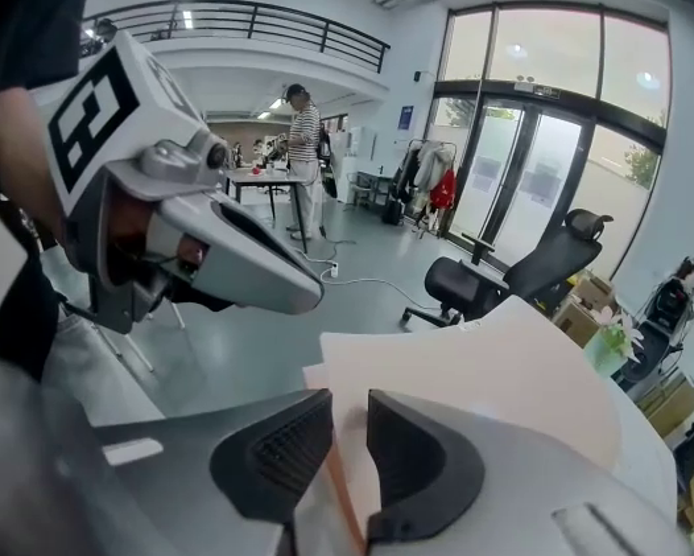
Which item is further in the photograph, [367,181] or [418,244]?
[367,181]

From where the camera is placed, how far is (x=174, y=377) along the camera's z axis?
76.8 cm

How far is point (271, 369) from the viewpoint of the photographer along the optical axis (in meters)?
0.94

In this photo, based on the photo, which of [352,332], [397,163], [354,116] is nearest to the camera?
[352,332]

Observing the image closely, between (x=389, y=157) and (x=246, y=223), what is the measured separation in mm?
4195

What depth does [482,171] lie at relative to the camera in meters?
2.43

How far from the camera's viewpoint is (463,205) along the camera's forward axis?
9.230 feet

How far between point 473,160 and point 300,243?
111.50 inches

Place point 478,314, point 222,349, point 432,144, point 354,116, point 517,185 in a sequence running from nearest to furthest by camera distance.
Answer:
point 478,314 < point 222,349 < point 517,185 < point 432,144 < point 354,116

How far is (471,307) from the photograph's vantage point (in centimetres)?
82.2

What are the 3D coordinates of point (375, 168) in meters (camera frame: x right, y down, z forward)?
(0.588, -2.333, 3.941)

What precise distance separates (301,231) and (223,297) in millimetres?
1913

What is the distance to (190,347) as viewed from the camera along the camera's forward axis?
0.93m

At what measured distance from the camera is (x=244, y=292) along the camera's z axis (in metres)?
0.10

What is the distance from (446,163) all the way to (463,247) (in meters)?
1.33

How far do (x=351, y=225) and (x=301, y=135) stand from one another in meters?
1.51

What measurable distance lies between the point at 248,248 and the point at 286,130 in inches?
277.13

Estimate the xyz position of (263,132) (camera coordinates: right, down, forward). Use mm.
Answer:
(-2447, -4268, 4929)

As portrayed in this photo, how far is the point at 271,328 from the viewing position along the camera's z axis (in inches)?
45.92

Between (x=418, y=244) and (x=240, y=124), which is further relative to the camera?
(x=240, y=124)

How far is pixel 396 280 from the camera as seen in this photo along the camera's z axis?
5.995 ft

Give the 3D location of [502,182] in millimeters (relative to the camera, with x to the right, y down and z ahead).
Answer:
(2152, -1371, 2228)
